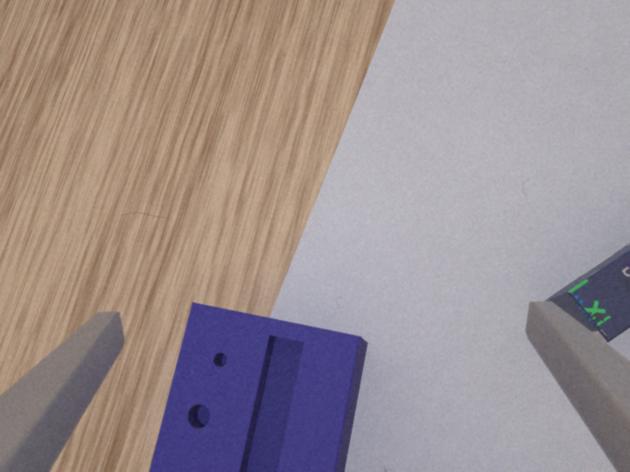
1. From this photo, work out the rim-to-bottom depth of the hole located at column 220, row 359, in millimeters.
8
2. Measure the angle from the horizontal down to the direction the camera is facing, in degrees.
74
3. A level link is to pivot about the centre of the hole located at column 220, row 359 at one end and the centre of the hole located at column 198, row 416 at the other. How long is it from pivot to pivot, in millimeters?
17
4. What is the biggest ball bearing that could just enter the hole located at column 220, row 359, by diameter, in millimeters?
4
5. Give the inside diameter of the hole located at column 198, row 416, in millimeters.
7
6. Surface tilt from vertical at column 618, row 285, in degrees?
90
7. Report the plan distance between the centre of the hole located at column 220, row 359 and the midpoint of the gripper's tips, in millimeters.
38
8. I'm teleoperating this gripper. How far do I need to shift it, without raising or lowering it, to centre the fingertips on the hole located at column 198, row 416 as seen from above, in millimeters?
49
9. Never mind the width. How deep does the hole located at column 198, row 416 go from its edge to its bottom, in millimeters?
8
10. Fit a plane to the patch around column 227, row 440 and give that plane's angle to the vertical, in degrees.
90
